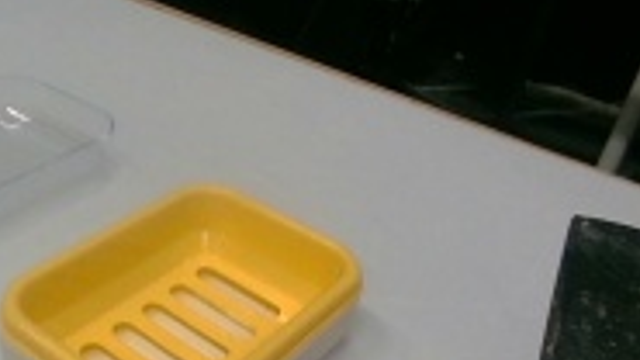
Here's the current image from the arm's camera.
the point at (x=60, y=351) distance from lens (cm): 23.8
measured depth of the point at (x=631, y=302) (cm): 8.7
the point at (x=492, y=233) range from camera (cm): 41.9
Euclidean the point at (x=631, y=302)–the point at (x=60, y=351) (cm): 19.6
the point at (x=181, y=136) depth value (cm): 45.1
